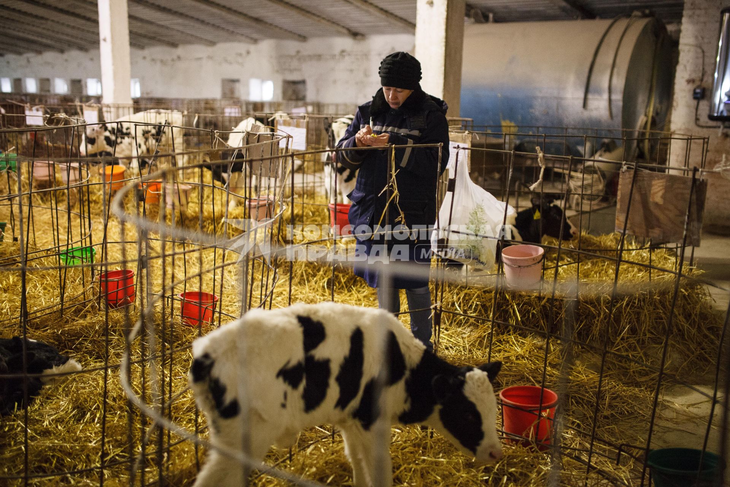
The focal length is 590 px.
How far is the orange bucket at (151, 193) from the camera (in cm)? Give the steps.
Endpoints: (151, 181), (151, 203)
Physical size ≈ 26.3 cm
Size in pixels = 203 - 181 = 22 px
Depth = focal length * physical size / size in pixels = 590 * 26.3 / 22 = 705.3 cm
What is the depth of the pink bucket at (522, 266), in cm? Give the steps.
Endpoints: (522, 244), (522, 289)
Physical size ≈ 29.8 cm
Size in pixels = 289 - 244 = 45 px
Depth = focal length * physical size / size in pixels = 590 * 29.8 / 45 = 390.7 cm
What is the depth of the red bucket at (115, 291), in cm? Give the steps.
Endpoints: (117, 270), (117, 307)
Physical size ≈ 25.9 cm
Size in pixels = 307 - 270 = 37 px
Depth = focal length * physical size / size in pixels = 590 * 25.9 / 37 = 413.0 cm
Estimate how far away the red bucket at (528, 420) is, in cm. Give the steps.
Endpoints: (540, 386), (540, 448)
Physical size ≈ 29.1 cm
Size in pixels = 448 - 386 = 62 px
Depth = focal length * physical size / size in pixels = 590 * 29.1 / 62 = 276.9 cm
